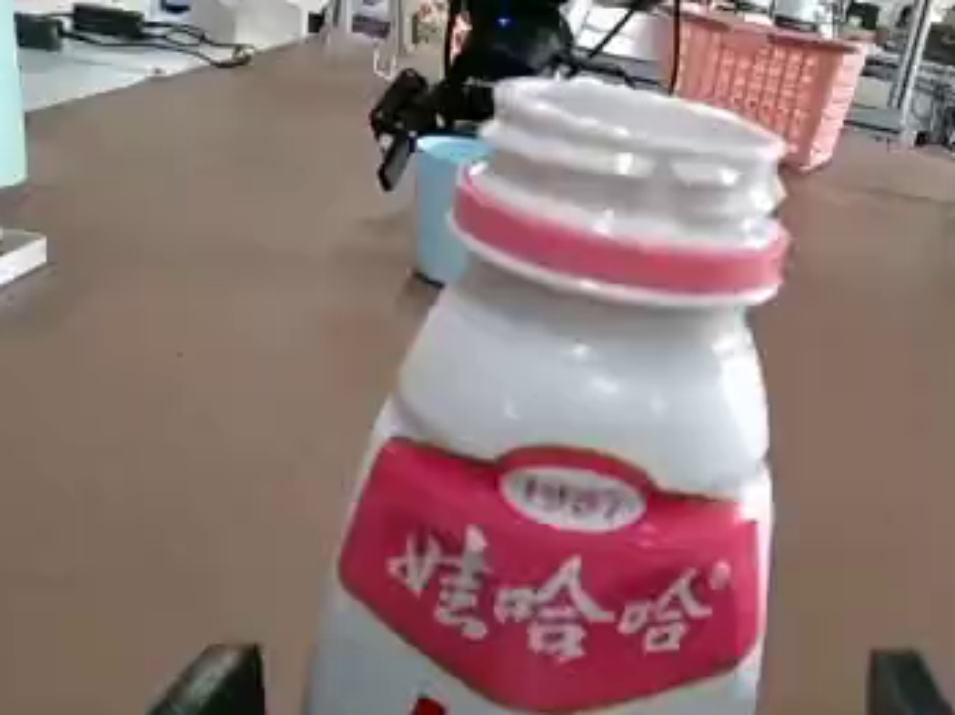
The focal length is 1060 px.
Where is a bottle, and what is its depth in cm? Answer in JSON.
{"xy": [530, 577], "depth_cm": 11.6}
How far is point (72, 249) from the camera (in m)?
0.60
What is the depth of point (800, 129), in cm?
139.2
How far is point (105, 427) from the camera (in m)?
0.42
